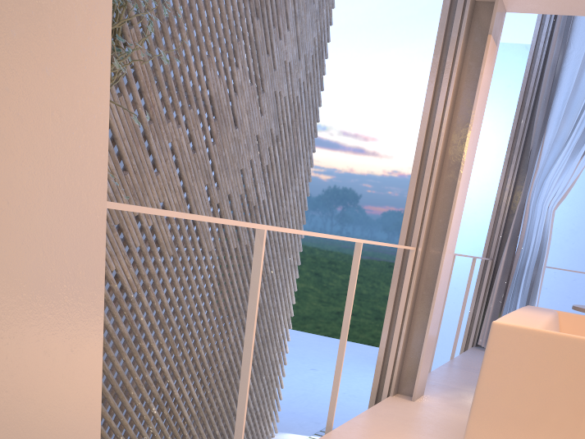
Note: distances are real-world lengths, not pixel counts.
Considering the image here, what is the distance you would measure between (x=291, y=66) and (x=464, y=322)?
5706mm

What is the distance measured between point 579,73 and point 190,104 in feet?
6.50

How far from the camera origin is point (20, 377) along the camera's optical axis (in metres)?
0.62

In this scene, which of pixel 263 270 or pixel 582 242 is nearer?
pixel 263 270

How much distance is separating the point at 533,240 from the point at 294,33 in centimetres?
242

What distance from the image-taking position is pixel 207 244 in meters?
4.44

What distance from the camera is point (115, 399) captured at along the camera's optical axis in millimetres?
3598

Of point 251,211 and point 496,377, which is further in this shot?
point 251,211

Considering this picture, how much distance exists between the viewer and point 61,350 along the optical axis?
0.66 metres

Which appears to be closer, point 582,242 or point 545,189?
point 545,189

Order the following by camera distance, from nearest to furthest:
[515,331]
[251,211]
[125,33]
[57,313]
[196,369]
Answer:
1. [57,313]
2. [515,331]
3. [125,33]
4. [196,369]
5. [251,211]

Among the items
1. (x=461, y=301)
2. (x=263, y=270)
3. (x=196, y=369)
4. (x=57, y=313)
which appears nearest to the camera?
(x=57, y=313)

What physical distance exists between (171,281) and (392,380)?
6.95ft

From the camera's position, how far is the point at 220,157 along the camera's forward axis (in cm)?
452

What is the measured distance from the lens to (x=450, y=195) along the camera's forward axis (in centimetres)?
237

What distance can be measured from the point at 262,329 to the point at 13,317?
199 inches

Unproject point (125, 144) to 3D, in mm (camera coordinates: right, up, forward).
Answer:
(-750, 299, 3477)

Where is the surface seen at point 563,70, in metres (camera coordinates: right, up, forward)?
(1.38, 0.69, 4.03)

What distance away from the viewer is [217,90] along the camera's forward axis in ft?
14.4

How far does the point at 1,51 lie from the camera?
61 cm

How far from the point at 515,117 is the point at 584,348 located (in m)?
2.59

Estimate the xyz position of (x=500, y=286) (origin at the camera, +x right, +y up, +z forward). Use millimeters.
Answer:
(1143, -341, 3880)

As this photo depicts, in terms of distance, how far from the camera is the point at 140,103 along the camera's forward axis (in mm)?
3584
